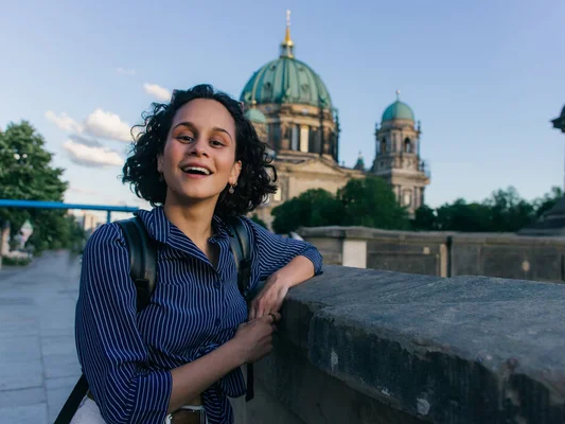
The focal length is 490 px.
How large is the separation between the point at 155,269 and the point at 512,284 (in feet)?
3.38

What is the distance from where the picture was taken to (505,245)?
769cm

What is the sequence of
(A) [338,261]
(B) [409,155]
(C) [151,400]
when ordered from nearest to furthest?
1. (C) [151,400]
2. (A) [338,261]
3. (B) [409,155]

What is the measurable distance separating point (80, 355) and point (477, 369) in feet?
3.69

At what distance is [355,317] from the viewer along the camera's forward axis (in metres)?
1.17

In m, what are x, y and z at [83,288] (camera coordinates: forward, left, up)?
(1.41, 0.56, -0.22)

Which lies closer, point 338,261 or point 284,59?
point 338,261

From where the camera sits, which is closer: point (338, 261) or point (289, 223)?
point (338, 261)

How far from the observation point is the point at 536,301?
1.12m

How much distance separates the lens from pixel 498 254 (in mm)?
7695

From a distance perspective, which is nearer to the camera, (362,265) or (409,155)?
(362,265)

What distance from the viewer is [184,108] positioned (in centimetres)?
184

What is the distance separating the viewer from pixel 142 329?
1436 millimetres

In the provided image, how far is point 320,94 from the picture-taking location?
79.6 meters

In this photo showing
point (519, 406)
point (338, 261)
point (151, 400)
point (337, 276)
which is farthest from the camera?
point (338, 261)

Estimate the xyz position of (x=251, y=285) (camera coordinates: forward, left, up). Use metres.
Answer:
(1.90, 0.12, -0.28)

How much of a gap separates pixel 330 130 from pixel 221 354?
7832 centimetres

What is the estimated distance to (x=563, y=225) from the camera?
8.05m

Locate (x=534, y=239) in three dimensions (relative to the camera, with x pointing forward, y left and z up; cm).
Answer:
(760, -393, -42)

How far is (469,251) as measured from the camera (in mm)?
7717

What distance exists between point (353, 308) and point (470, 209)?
4367cm

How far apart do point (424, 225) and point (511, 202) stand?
7941mm

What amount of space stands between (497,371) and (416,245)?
694 centimetres
